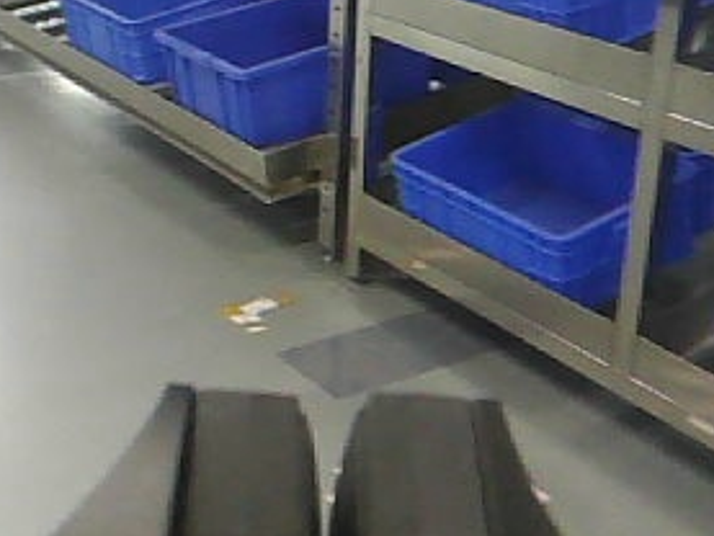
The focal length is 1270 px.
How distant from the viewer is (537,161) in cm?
219.9

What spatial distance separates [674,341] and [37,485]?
85.7 cm

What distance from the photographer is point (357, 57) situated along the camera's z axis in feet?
6.908

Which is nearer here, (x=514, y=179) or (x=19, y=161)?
(x=514, y=179)

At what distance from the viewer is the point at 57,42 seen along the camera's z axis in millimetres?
2789

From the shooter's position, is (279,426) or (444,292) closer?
(279,426)

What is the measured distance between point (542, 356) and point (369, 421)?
1953mm

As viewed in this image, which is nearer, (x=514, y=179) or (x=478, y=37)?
(x=478, y=37)

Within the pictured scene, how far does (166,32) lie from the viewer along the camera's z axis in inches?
93.53

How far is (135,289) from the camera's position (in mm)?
2163

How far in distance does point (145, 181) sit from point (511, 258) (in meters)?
0.999

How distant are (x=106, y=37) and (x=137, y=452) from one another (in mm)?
2564

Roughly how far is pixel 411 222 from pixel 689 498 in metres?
0.619

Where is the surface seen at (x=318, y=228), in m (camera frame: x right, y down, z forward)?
(-0.075, -0.078, 2.451)

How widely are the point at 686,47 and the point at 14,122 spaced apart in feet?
5.859

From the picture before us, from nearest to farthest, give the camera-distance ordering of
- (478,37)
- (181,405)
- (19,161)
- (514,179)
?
(181,405), (478,37), (514,179), (19,161)

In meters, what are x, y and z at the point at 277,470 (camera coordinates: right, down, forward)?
(-0.007, 0.016, 0.105)

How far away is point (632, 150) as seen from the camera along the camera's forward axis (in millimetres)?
2029

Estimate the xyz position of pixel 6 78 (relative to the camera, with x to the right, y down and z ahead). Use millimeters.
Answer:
(-898, -485, 3204)

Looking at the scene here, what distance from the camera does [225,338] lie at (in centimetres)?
202.7

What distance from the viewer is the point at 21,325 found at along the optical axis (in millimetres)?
2033

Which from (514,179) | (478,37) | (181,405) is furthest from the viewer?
(514,179)

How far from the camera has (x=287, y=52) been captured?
8.335 feet
